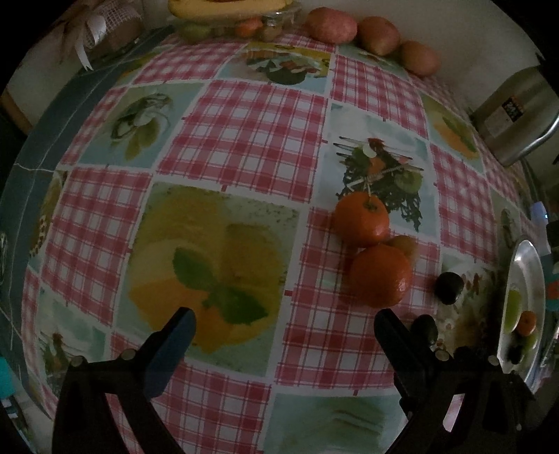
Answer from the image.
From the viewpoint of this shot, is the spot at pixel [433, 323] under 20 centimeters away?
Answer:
yep
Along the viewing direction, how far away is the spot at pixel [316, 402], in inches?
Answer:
4.7 inches
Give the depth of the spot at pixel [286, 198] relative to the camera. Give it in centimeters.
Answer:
14.9 centimeters
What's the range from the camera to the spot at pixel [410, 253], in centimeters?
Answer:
12.7 centimeters
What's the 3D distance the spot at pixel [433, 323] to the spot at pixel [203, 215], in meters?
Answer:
0.183 meters
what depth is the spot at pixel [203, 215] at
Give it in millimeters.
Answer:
140 millimeters
